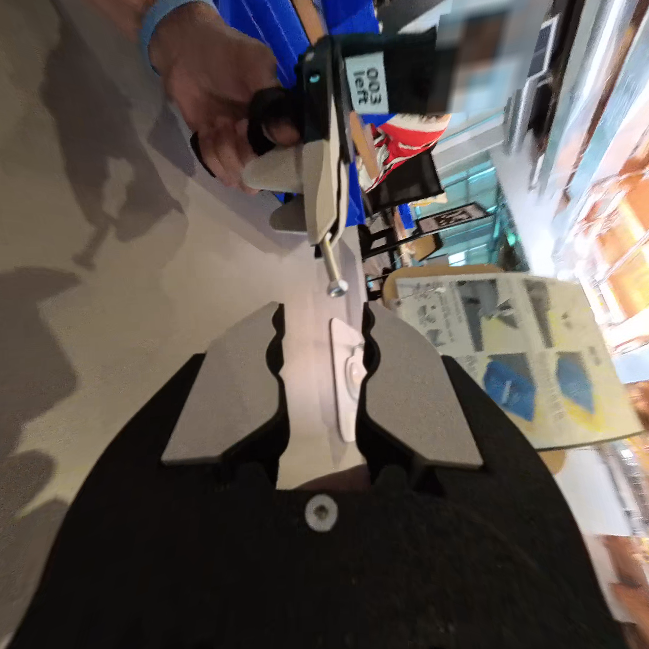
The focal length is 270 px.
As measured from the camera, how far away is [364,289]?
795 millimetres

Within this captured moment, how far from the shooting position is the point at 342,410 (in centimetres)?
46.9

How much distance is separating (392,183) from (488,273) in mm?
1368

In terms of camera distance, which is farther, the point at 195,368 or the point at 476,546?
the point at 195,368

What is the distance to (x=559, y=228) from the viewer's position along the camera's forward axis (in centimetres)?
433.4

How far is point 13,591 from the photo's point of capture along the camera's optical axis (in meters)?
0.12

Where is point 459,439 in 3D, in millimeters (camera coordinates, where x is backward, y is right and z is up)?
(-66, 33, -28)

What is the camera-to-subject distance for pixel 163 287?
220 millimetres

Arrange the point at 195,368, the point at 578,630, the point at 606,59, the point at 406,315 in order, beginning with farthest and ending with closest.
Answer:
the point at 606,59
the point at 406,315
the point at 195,368
the point at 578,630

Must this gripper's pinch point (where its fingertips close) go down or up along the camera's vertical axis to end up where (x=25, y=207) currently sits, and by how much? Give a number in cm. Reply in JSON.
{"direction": "up", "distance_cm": 5.7}

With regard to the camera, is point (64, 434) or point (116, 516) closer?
point (116, 516)

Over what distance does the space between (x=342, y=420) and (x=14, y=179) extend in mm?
442

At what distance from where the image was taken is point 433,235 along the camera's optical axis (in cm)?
280.0

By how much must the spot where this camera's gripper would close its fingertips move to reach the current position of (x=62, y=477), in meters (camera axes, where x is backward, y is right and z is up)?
(-0.001, -0.138, -0.091)

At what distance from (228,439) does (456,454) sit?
0.05m

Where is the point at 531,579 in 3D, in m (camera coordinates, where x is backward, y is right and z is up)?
(-0.042, 0.032, -0.039)

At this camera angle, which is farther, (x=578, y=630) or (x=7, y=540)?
(x=7, y=540)

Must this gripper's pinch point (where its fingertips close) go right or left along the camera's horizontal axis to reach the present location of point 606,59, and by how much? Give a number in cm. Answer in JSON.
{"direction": "right", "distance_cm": 283.1}

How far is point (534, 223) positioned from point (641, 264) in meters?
1.61

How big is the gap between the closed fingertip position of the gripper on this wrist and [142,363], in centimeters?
14.3

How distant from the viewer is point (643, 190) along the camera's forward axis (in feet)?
10.60

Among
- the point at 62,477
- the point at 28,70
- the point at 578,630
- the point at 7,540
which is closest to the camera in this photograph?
the point at 578,630

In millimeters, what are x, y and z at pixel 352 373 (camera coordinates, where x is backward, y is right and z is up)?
(-530, 54, -96)

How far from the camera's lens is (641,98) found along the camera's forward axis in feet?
7.96

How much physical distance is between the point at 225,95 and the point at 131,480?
246 mm

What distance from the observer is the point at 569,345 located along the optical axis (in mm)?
466

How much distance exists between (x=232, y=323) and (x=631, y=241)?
17.638 feet
